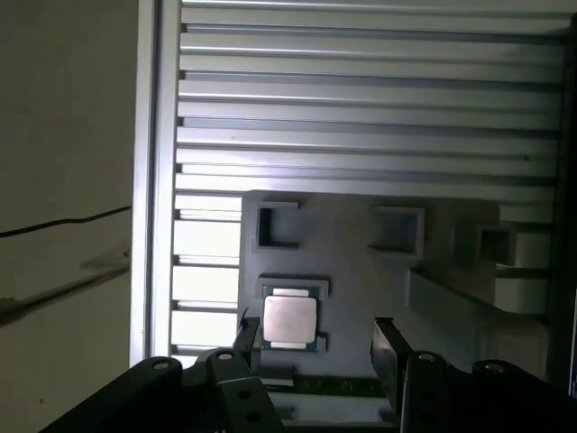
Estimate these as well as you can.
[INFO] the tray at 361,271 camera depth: 30.0 centimeters.
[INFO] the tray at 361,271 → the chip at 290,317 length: 7.0 centimeters.
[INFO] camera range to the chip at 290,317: 28.7 centimeters.
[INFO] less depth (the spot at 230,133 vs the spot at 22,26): The spot at 230,133.
